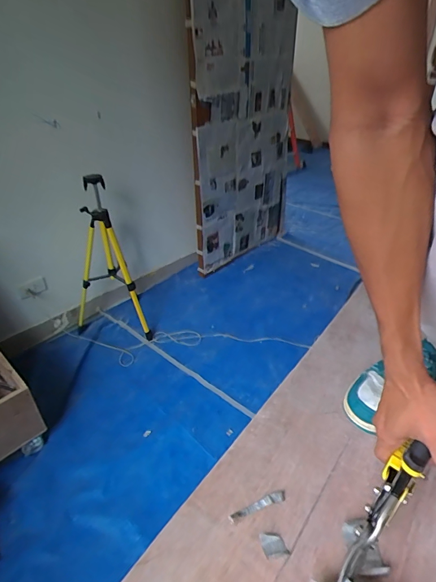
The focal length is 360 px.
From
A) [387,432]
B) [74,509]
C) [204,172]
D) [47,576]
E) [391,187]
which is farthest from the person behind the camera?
[204,172]

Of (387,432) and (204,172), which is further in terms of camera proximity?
(204,172)

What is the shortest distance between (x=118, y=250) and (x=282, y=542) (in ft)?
4.985

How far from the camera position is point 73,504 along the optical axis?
1.181 m

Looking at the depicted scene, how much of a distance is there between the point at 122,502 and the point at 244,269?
1637mm

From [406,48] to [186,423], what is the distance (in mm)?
1406

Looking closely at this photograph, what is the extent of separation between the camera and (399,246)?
33.5 centimetres

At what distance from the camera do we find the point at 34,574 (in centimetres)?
100.4

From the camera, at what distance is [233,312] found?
2077mm

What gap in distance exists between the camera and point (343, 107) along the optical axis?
29.1 centimetres

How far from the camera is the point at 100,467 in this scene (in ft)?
4.221

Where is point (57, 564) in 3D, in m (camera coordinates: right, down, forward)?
(-0.463, 0.788, 1.030)

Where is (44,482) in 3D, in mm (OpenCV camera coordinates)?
(-602, 665, 1240)

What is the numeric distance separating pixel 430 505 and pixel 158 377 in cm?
134.1

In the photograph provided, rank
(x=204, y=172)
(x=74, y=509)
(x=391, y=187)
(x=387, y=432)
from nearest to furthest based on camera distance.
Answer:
1. (x=391, y=187)
2. (x=387, y=432)
3. (x=74, y=509)
4. (x=204, y=172)

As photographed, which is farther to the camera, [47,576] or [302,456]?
[47,576]

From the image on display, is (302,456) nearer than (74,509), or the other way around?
(302,456)

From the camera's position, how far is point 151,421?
56.78 inches

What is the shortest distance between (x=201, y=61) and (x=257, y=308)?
50.31 inches

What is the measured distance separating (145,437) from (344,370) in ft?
3.206

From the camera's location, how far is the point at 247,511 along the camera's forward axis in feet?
1.467

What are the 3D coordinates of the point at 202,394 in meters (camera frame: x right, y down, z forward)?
(-0.068, 0.451, 1.565)

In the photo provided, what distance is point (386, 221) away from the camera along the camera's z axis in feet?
1.063
